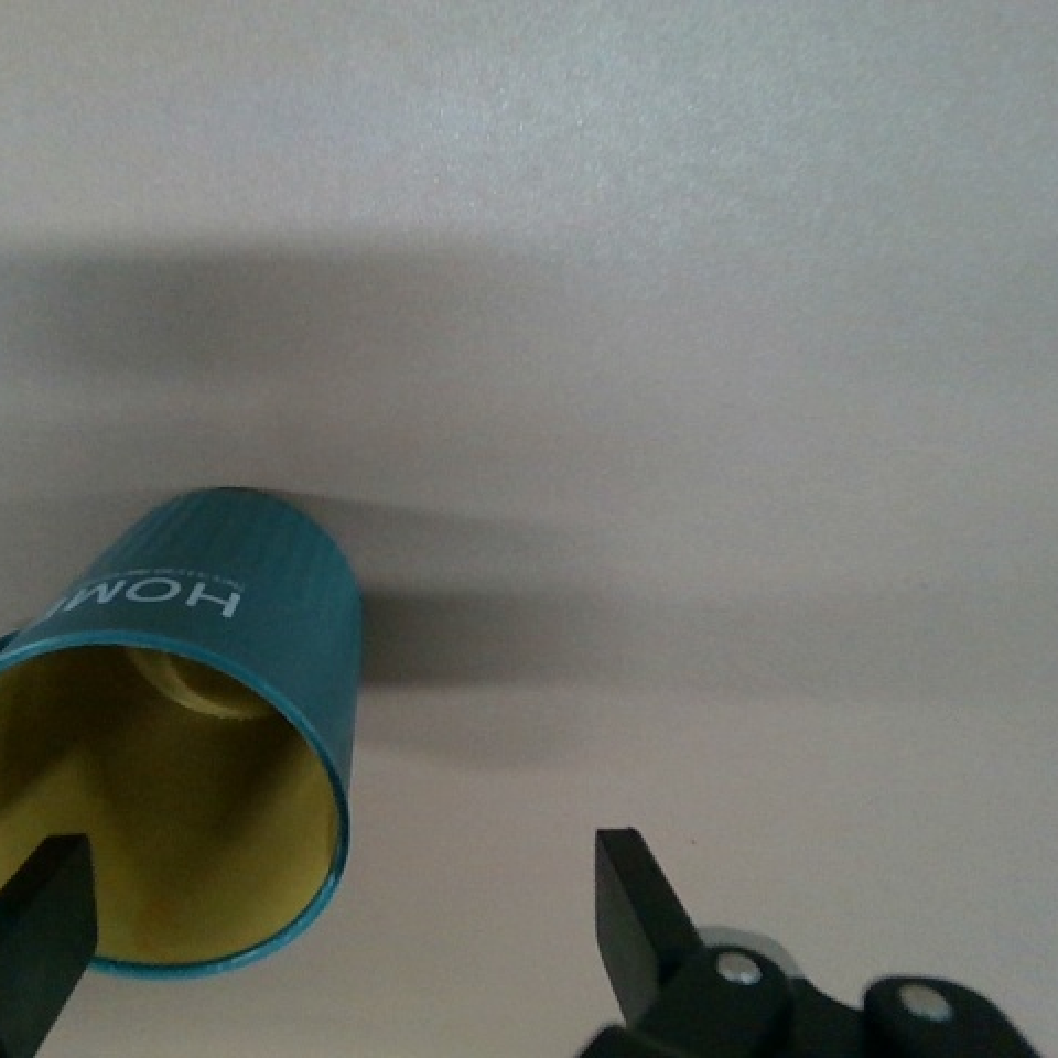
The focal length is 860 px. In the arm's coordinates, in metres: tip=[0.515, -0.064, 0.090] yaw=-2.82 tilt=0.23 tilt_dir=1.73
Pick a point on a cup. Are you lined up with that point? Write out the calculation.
Cup: pixel (212, 640)
Where the gripper would land: (349, 834)
Offset right in the picture ≈ -0.025 m
Offset up in the picture ≈ 0.039 m
Picture right, in the arm's axes = (cos(yaw), sin(yaw)) = (cos(-2.82), sin(-2.82)) = (-0.949, -0.316)
Picture up, in the arm's axes = (-sin(yaw), cos(yaw)) = (0.316, -0.949)
Move = offset right * picture right + offset up * picture up = -0.025 * (-0.949, -0.316) + 0.039 * (0.316, -0.949) = (0.036, -0.029) m
Target = tip + move = (0.515, -0.064) + (0.036, -0.029) = (0.551, -0.093) m
Distance to move = sqrt(0.036^2 + (-0.029)^2) = 0.046 m
Lined up (within 0.02 m)? 0.046 >= 0.02, so no
